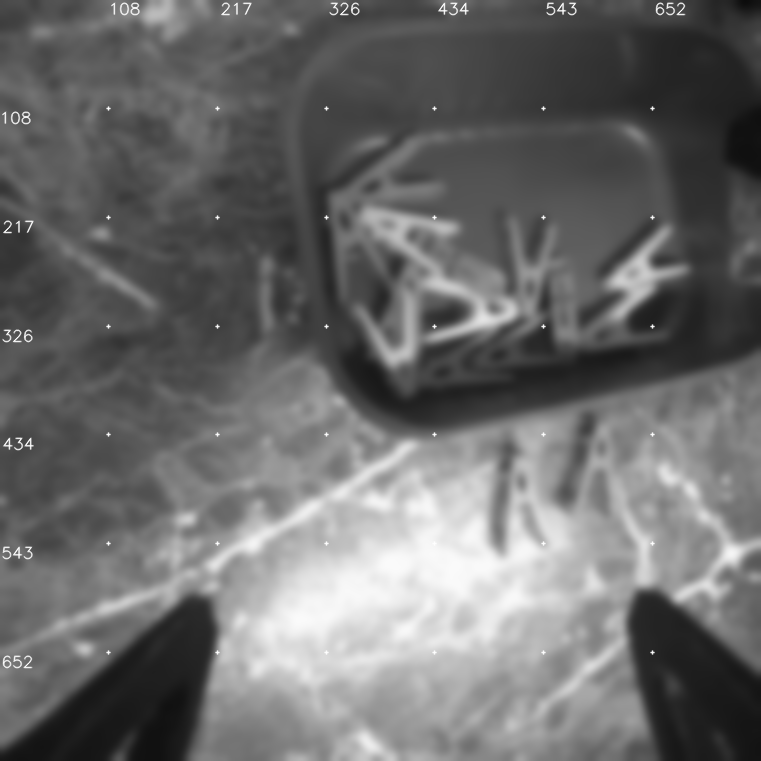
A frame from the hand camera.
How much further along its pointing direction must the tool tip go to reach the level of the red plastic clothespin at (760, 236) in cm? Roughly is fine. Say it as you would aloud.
eleven centimetres
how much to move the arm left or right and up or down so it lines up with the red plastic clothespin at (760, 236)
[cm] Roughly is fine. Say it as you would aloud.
right thirteen centimetres, up six centimetres
